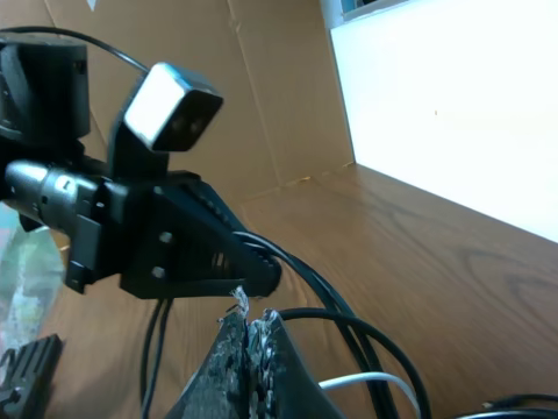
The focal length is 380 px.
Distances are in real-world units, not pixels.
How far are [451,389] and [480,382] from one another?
0.03m

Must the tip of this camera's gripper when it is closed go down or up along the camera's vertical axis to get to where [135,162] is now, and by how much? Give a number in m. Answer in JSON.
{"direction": "up", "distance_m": 0.061}

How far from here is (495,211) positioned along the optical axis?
0.63 m

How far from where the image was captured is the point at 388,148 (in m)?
0.88

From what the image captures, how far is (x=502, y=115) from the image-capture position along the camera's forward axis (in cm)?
55.7

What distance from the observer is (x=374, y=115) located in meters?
0.89

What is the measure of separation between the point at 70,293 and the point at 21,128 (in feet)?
2.17

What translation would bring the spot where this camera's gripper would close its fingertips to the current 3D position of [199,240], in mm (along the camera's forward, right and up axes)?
(104, -34, 18)

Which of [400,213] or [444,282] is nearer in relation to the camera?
[444,282]

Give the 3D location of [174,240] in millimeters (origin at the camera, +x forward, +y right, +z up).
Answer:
(200, -57, -17)

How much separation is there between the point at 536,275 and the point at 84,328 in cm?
68.3

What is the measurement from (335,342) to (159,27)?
29.44 inches

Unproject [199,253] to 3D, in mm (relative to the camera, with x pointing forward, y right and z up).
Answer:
(203, -44, -24)

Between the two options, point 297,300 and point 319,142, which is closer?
point 297,300

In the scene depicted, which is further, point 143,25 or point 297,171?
point 297,171

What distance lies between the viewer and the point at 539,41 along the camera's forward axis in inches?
18.64

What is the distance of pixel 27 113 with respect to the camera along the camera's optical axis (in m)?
0.21

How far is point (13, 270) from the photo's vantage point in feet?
2.91

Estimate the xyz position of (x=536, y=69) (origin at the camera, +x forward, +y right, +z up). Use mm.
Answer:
(488, 314, 172)

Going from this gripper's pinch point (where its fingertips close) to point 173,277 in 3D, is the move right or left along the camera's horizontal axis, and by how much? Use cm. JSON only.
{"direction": "left", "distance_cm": 5.0}

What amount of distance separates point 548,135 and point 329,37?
588mm

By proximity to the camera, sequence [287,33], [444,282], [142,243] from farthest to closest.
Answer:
[287,33]
[444,282]
[142,243]

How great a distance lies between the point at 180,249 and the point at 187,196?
0.03 m

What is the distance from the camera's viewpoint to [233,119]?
92.5 cm

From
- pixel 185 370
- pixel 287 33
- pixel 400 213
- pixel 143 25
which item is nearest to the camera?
pixel 185 370

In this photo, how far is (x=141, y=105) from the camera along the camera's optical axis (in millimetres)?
189

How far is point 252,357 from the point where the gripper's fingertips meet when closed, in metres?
0.02
